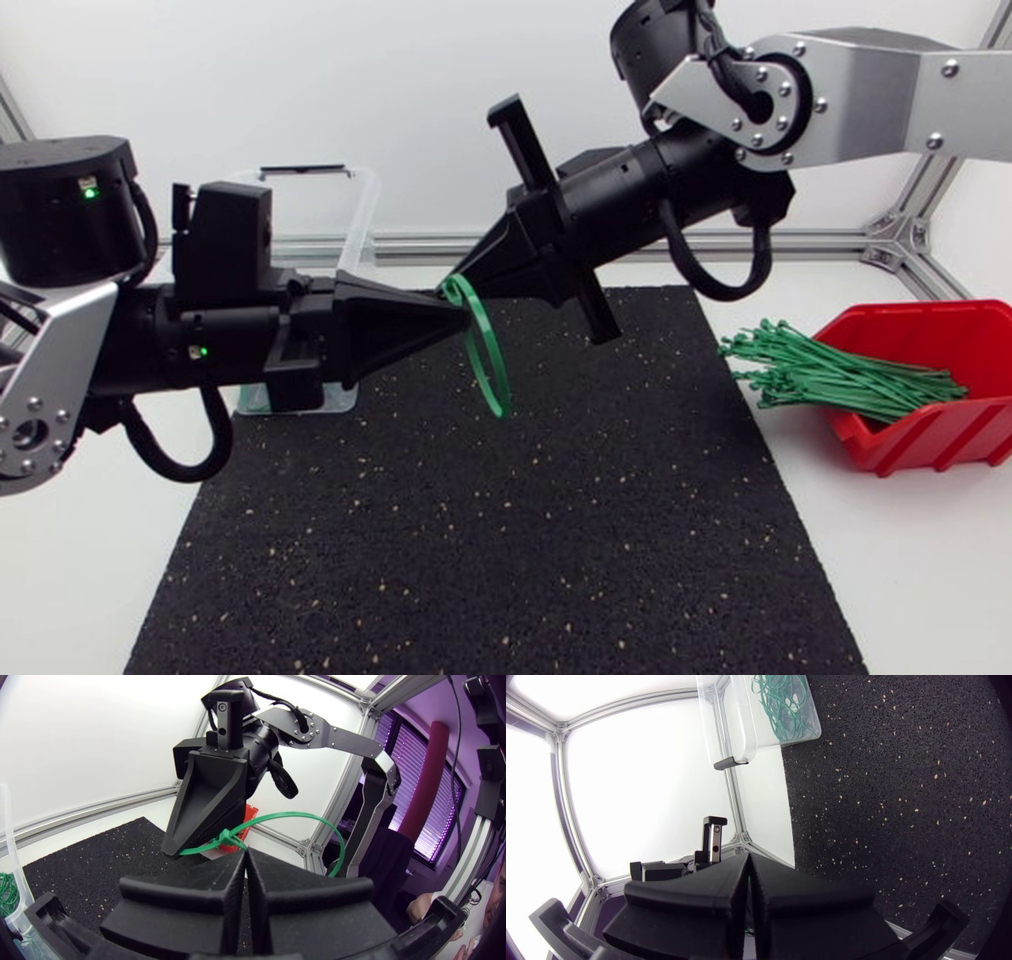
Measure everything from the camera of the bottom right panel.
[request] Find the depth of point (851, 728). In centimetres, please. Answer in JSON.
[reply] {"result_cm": 24.3}
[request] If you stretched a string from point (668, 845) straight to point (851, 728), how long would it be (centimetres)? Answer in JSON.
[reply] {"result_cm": 75.3}
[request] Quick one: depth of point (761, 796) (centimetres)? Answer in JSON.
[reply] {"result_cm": 60.7}
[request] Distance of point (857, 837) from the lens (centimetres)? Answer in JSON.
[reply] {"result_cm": 29.0}
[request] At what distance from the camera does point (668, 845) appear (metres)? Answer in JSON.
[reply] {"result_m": 0.703}
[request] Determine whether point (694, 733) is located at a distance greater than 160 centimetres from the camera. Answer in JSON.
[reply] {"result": false}
